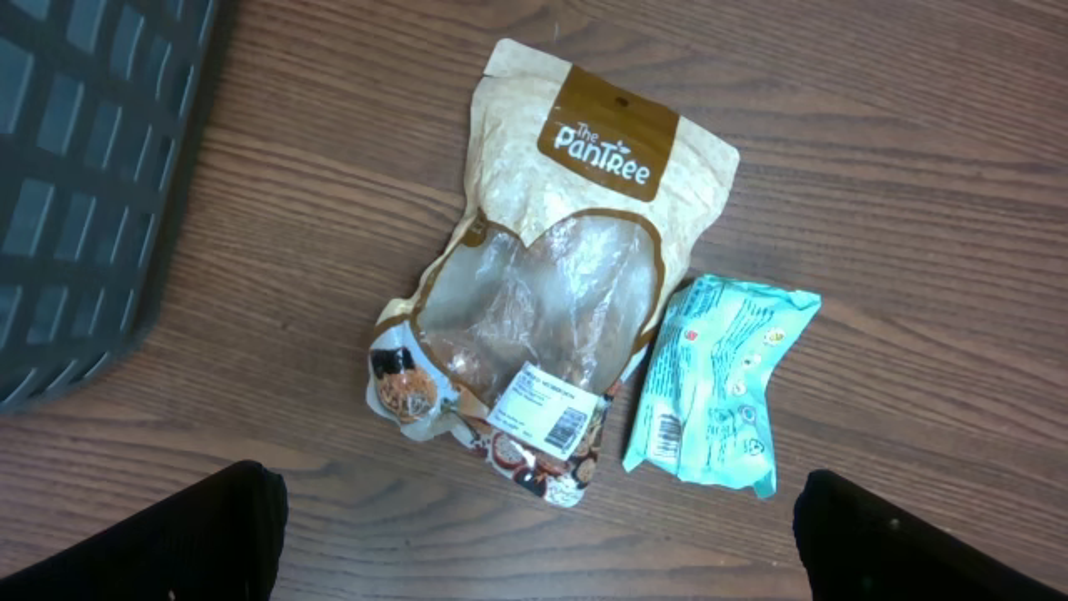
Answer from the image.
Query: If the robot turned its wrist camera as little as possible so that the teal packet near [736, 323] just slipped out of view, would it turn right or left?
Result: left
Query: Which way should the camera pan to bring the teal packet near [736, 323] to the middle of the frame: left or right?
Result: right
Query: Cropping away the lower part of the picture bit by bit, which of the teal packet near [736, 323] or the beige snack pouch is the last to remain?
Result: the beige snack pouch
